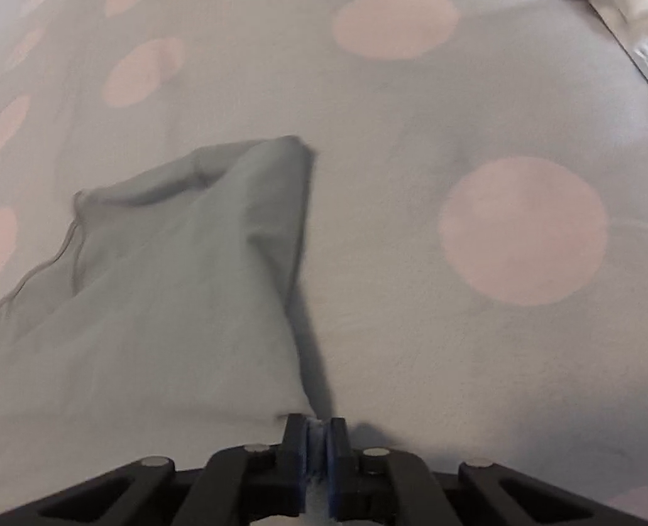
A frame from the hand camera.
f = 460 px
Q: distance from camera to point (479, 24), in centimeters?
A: Roughly 22.9 cm.
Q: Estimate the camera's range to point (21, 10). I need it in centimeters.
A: Roughly 50.7 cm.
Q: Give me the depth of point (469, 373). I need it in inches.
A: Roughly 6.6 in.
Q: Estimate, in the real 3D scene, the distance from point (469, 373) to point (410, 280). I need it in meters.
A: Roughly 0.045 m.
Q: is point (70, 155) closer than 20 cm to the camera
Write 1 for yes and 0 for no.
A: 0
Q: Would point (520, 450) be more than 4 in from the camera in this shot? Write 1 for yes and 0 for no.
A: 1
